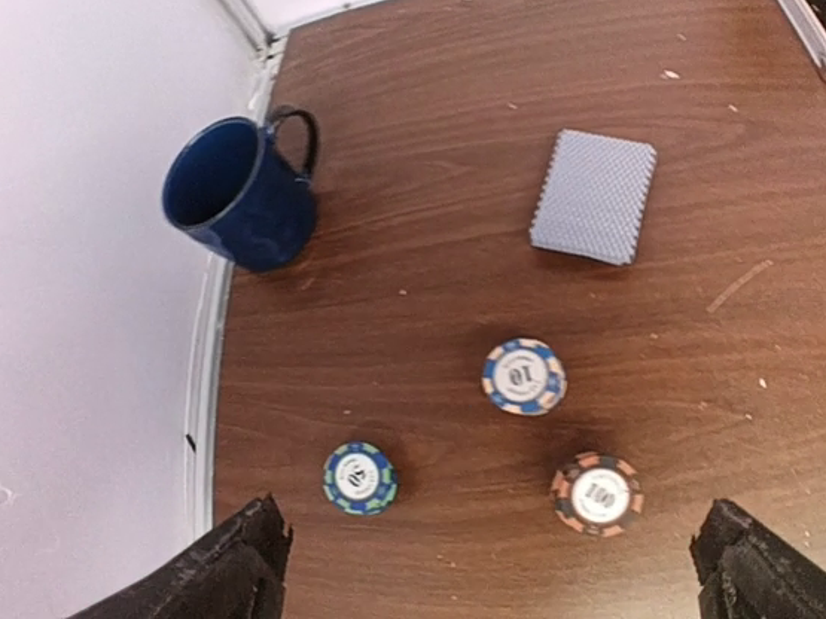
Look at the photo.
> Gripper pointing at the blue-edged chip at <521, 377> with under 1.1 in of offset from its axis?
no
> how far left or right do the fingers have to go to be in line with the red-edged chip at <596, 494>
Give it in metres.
0.050 m right
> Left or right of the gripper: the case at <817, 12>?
right
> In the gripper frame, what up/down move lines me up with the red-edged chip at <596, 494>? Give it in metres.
0.097 m down
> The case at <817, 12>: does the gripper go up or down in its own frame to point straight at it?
up
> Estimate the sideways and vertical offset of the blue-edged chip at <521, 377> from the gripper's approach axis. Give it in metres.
0.017 m right and 0.069 m down
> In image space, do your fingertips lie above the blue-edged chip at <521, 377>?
no
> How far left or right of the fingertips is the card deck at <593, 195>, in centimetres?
6.4 cm right
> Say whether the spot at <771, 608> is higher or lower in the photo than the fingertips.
lower
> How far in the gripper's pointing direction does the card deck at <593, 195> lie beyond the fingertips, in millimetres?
235 mm
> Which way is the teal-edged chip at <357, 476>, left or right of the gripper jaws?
left
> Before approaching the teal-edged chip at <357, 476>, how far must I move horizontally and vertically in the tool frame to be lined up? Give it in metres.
0.074 m left and 0.124 m down
